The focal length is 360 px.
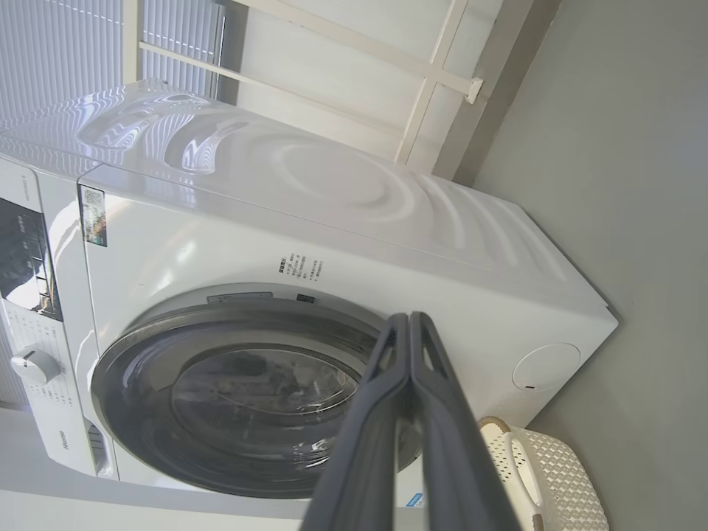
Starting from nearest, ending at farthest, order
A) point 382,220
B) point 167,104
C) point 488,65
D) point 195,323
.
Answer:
point 195,323, point 382,220, point 167,104, point 488,65

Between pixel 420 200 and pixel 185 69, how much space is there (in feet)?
2.799

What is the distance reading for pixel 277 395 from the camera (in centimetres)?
54.9

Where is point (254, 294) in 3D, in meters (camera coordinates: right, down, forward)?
(-0.105, 0.032, 0.405)

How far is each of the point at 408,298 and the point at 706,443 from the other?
35.4 centimetres

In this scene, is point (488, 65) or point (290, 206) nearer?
point (290, 206)

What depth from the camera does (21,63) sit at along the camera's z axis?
3.428ft

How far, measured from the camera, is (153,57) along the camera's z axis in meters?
1.014

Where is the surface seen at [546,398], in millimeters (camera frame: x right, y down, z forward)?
(302, 211, 527)

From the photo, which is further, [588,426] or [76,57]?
[76,57]

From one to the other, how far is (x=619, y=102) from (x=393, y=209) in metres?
0.445

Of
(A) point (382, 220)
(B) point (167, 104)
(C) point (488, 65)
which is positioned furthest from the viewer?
(C) point (488, 65)

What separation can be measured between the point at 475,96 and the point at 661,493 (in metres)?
0.959

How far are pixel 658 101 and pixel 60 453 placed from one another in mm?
1081

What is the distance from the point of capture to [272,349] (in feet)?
1.415

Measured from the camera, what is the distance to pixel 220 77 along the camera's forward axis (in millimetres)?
1037

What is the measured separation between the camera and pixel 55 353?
49.0cm

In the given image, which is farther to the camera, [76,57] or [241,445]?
[76,57]

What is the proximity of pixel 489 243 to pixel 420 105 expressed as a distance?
664mm

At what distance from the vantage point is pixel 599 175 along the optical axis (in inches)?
22.19

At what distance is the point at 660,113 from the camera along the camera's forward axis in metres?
0.467

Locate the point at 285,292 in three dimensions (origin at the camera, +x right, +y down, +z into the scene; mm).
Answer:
(-75, 31, 412)

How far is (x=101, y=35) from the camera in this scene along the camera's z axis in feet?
3.294
